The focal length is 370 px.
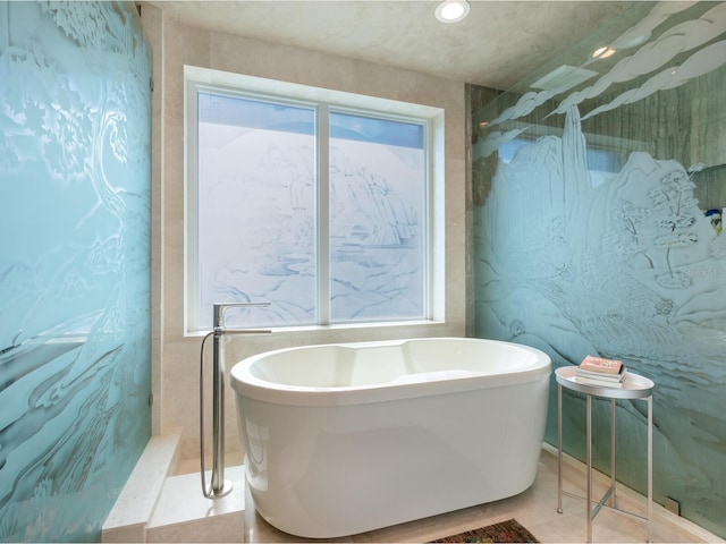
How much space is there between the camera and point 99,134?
51.8 inches

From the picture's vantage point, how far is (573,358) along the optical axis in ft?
6.94

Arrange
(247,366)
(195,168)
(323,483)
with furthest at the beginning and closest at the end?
(195,168) → (247,366) → (323,483)

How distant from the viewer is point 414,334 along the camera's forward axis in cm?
272

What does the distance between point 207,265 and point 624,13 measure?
2.67 m

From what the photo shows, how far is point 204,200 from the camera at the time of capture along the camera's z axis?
7.85ft

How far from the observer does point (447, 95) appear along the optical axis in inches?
111

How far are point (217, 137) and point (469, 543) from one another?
2587mm

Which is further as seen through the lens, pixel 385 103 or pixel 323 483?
pixel 385 103

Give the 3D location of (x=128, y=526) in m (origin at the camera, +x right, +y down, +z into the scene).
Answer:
(-0.85, 0.92, 1.34)

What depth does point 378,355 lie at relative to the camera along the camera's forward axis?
2268 millimetres

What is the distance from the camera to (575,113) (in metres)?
2.10

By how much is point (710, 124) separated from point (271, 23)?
2236 millimetres

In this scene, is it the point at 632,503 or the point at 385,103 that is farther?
the point at 385,103

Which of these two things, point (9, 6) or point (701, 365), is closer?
point (9, 6)

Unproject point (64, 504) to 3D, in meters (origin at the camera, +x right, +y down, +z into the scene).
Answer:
(-0.84, 0.66, 1.04)

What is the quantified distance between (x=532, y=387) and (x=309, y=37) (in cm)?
237

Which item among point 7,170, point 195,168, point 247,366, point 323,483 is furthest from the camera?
point 195,168

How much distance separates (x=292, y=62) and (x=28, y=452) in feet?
7.79

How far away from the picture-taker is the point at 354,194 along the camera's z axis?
2.72m

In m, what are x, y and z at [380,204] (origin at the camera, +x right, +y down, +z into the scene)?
(0.13, -0.51, 2.80)

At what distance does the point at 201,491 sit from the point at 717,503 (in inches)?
83.1

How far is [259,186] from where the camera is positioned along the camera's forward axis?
2496 millimetres
